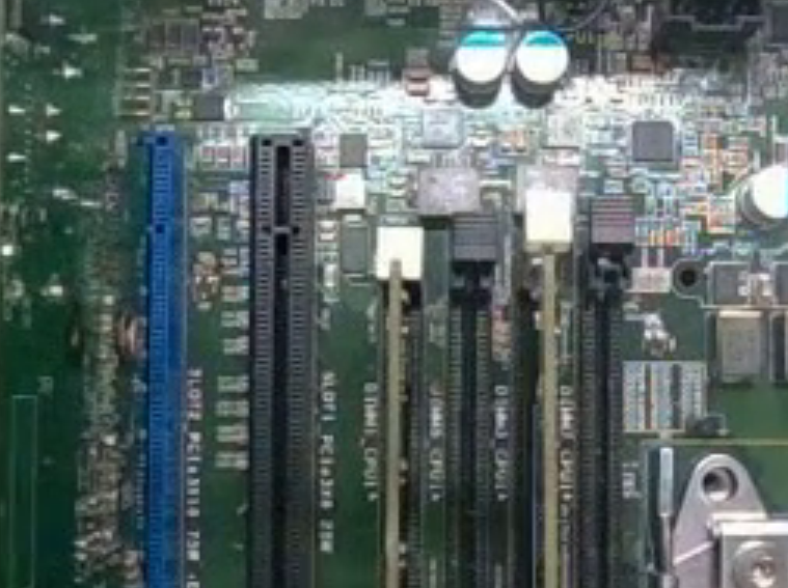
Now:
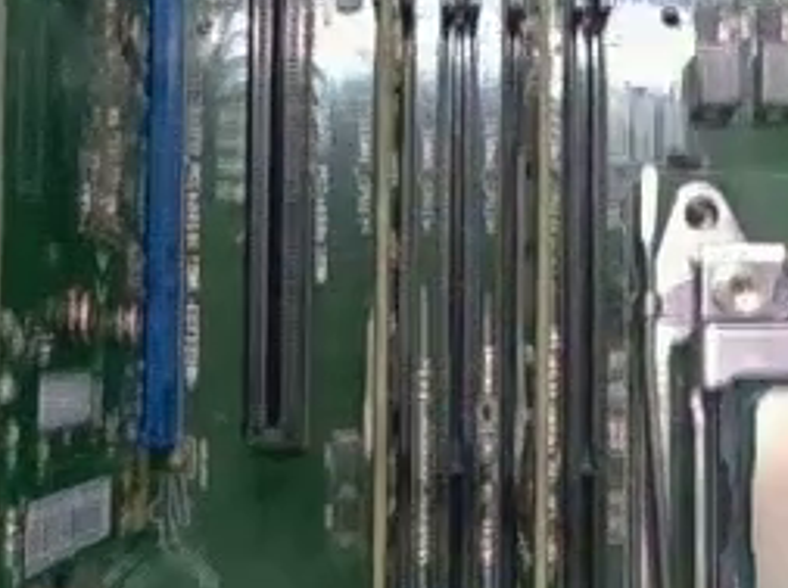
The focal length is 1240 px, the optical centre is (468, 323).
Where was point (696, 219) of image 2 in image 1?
[714, 487]
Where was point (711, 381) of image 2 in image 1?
out of view
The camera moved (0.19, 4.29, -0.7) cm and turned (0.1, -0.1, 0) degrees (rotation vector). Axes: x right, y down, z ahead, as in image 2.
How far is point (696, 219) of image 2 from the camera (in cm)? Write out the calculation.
Same point in image 1: (714, 487)
Lens distortion: small
With the camera's turn undone = (714, 487) rotated by (-0.1, 0.1, 0) degrees = (716, 489)
Shift in y = 489 − 219 = 270 px
Pixels from centre = 489 − 323 = 166 px
Depth = (focal length × move down − pixels from centre × move ahead) / shift = (1240 × 4.29 − 166 × (-0.7)) / 270 = (5319.6 − (-116.2)) / 270 = 5435.8 / 270 = 20.1 cm
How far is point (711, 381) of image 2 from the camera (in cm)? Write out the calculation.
Same point in image 1: out of view, so can't triangulate
Depth ≈ 19.3 cm
